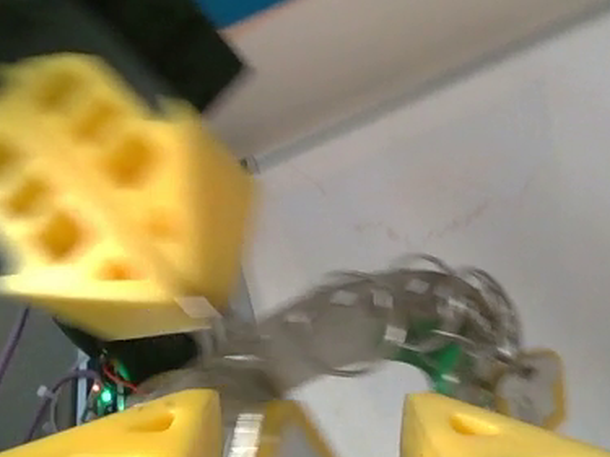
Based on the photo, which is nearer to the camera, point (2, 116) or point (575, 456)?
point (575, 456)

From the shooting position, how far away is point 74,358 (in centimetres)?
60.3

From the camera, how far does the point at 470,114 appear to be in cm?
66.4

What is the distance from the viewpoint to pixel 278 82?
0.77 m

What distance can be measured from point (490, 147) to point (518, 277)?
165 mm

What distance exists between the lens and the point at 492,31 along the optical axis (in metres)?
0.80

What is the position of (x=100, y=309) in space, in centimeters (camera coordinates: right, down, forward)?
(-3.9, 1.5, 12.3)

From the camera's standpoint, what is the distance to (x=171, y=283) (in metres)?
0.12

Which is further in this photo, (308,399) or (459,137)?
(459,137)

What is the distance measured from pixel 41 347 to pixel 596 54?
0.64 metres

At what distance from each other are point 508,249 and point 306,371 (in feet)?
1.38

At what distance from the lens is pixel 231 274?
0.13 m

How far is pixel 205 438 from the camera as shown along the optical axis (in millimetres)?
86

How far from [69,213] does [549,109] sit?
590 mm

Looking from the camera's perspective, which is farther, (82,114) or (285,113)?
(285,113)

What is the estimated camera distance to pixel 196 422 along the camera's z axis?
0.08 m

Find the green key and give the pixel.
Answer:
(440, 363)

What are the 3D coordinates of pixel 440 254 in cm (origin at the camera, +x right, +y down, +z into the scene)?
(11.4, 2.1, 54.3)
